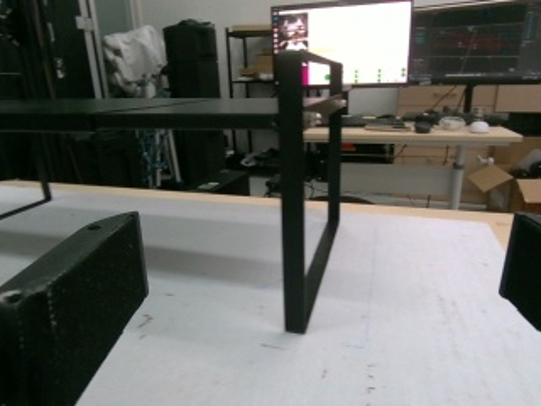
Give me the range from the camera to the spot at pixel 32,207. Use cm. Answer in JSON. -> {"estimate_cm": 53.5}
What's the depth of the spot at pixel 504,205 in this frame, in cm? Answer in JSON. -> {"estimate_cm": 200.5}
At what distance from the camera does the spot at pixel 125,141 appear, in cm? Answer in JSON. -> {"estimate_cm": 211.8}
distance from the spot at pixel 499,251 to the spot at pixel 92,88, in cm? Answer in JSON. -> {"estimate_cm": 257.0}
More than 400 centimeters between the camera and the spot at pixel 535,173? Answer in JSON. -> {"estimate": false}
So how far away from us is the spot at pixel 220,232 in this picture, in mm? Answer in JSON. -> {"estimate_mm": 424}
